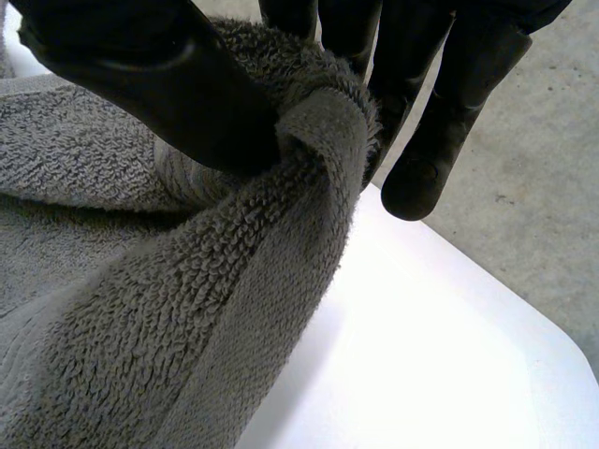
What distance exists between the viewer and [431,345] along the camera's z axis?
0.389 m

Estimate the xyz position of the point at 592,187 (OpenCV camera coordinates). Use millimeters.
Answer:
(419, -48, 516)

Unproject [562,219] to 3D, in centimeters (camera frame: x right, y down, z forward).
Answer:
(39.5, -0.3, 54.1)

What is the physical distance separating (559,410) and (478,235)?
0.267 m

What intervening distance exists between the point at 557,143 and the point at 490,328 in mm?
282

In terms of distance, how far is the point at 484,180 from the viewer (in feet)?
1.877

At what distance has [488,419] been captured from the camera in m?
0.345

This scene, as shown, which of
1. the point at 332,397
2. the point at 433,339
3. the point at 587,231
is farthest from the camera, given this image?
the point at 587,231

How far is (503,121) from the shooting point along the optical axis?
1.772 feet

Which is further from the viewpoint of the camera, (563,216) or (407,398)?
(563,216)

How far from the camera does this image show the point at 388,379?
0.328 metres

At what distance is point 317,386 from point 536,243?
18.07 inches

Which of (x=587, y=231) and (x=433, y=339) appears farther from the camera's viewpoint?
(x=587, y=231)

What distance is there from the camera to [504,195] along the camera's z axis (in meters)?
0.567

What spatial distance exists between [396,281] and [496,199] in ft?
0.835

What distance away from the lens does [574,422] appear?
403 millimetres

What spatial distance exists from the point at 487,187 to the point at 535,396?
30.1cm

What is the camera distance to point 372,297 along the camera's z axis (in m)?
0.398

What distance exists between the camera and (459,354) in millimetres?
397

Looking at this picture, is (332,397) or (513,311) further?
(513,311)

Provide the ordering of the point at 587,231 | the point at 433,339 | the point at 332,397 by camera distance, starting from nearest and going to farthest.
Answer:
the point at 332,397 → the point at 433,339 → the point at 587,231

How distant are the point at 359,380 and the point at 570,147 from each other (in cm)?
45.6

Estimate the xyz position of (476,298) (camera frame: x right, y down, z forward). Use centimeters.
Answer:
(25.0, 10.7, 50.7)
